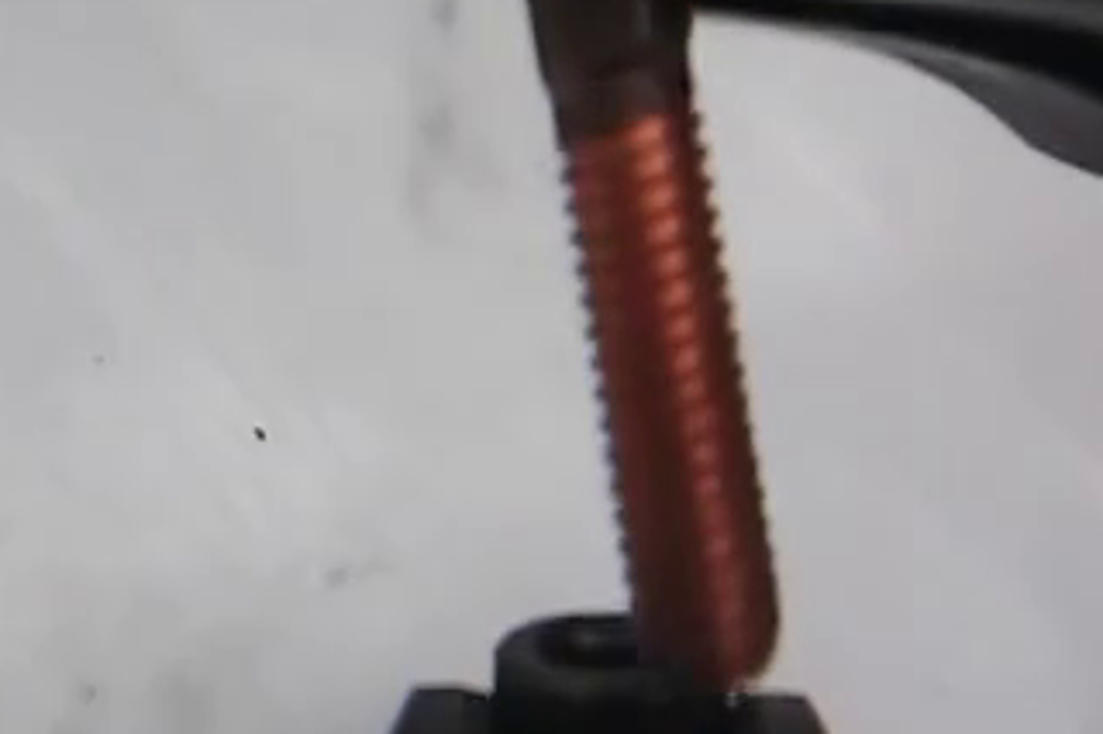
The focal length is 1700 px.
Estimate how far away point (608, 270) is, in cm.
9.8
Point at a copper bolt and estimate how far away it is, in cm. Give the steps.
Pixel: (663, 322)
Edge pixels: (629, 108), (718, 686)
Apparent span = sqrt((718 - 629)^2 + (686 - 108)^2) = 585 px
True span ≈ 3.5 cm
Depth = focal length * true span / apparent span = 1700 * 3.5 / 585 = 10.2 cm
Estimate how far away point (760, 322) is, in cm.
47.8
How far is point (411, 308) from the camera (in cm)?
43.1
